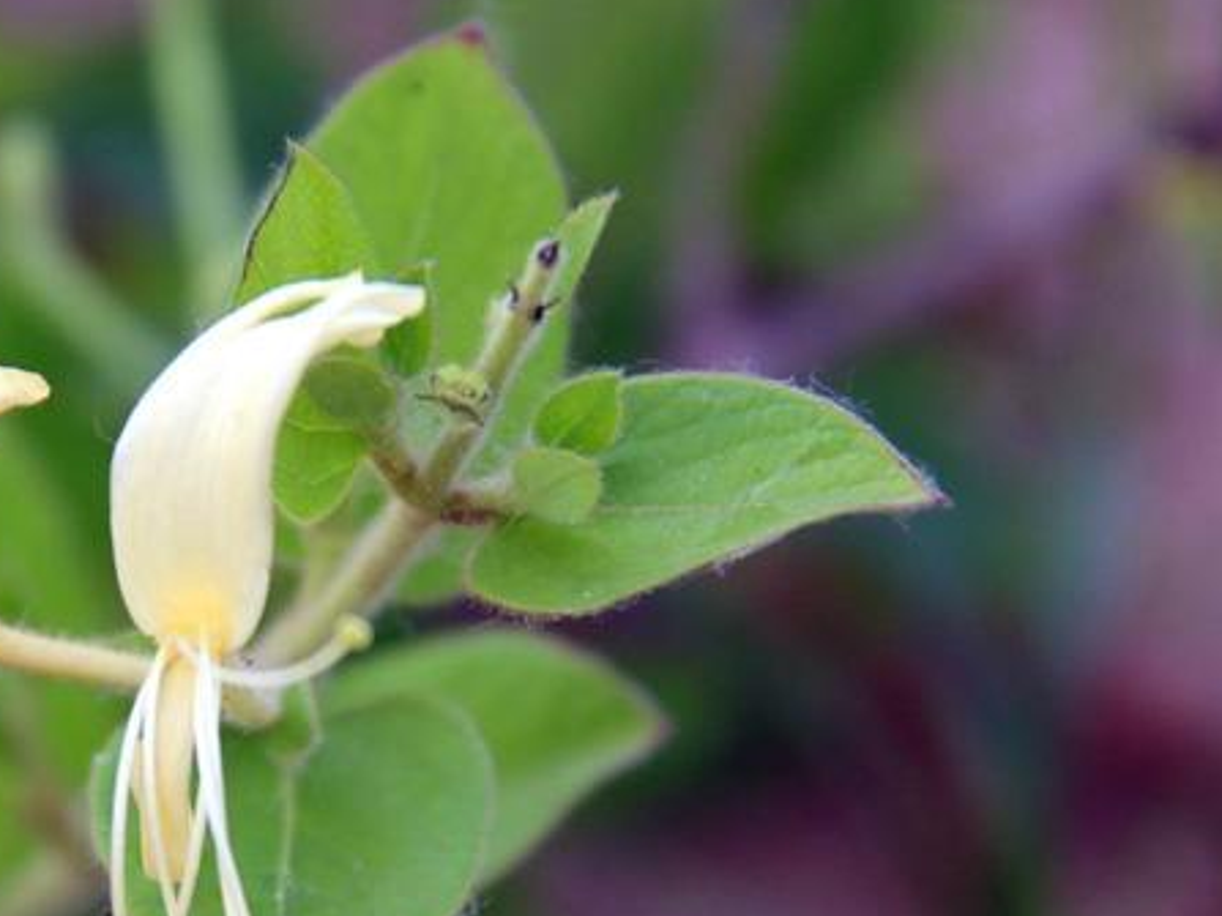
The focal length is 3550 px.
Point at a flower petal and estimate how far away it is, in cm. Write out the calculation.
Position in the image: (225, 455)
Endpoints: (140, 627), (321, 280)
Span in pixels = sqrt((321 - 140)**2 + (627 - 280)**2) = 391 px
Physical span ~ 1.7 cm
Depth = focal length * physical span / span in pixels = 3550 * 1.7 / 391 = 15.4 cm
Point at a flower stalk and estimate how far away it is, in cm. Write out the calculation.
Position in the image: (419, 479)
Endpoints: (266, 715), (561, 250)
Span in pixels = sqrt((561 - 266)**2 + (715 - 250)**2) = 551 px
Physical span ~ 2.7 cm
Depth = focal length * physical span / span in pixels = 3550 * 2.7 / 551 = 17.4 cm
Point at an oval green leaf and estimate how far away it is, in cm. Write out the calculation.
Position in the image: (698, 493)
Endpoints: (468, 575), (867, 427)
Span in pixels = sqrt((867 - 468)**2 + (575 - 427)**2) = 426 px
Physical span ~ 2.1 cm
Depth = focal length * physical span / span in pixels = 3550 * 2.1 / 426 = 17.5 cm
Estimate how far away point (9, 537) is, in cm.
24.2
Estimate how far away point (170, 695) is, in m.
0.16
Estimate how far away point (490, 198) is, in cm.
19.7
